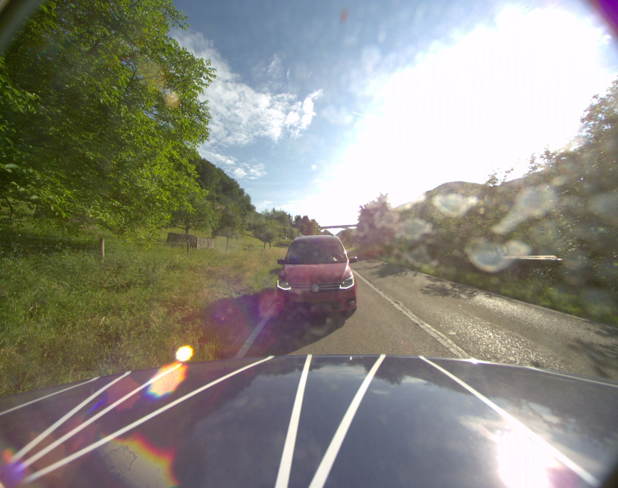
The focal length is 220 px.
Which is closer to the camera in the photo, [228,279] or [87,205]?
[87,205]

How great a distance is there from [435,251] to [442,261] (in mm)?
916

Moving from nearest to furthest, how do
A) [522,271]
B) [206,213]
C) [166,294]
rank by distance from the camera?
[166,294] → [522,271] → [206,213]

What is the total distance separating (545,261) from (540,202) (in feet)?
8.26

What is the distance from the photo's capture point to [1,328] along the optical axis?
10.1ft

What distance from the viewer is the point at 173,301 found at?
5252 mm

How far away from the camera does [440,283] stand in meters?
8.15

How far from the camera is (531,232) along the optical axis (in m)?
9.38

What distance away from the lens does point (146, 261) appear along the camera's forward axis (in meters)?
7.65

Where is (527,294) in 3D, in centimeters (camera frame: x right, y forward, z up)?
(585, 586, -129)

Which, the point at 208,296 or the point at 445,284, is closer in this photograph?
the point at 208,296

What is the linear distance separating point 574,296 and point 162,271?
483 inches

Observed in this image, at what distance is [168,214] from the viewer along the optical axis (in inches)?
298

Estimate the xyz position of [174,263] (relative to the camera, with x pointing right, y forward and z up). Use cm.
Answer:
(-527, 842, -65)

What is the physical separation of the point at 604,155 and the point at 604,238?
232cm

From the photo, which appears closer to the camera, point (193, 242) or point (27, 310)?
point (27, 310)

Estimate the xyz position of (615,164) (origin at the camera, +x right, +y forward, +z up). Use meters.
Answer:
(7.47, 5.32, 2.00)

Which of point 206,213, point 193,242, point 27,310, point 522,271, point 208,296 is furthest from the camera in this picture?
point 206,213

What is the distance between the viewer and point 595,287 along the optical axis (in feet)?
19.6

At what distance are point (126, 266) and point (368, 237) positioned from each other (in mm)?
24178

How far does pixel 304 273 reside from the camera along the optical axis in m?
4.77

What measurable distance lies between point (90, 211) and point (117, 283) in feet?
8.63

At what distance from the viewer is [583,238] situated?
514cm
